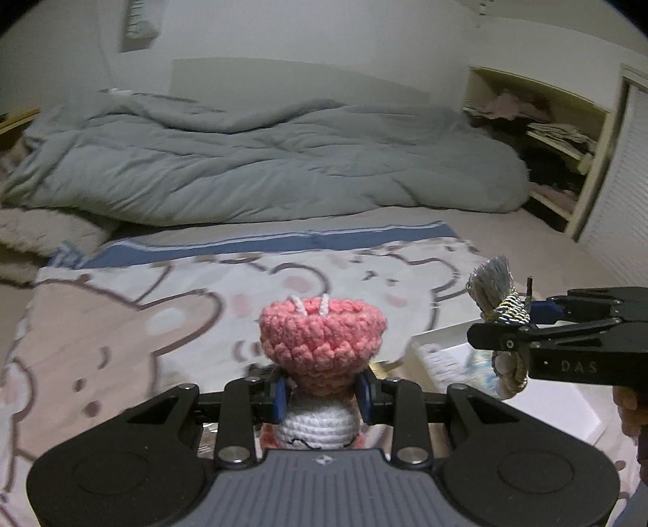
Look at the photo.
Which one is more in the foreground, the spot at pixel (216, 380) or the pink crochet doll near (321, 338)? The pink crochet doll near (321, 338).
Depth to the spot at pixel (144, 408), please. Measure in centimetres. Around 8 cm.
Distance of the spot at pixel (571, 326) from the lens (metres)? Around 0.12 m.
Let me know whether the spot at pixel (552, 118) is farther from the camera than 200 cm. No.
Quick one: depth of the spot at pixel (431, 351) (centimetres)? Around 38 cm.
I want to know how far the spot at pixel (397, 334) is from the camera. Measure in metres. Around 0.45 m.
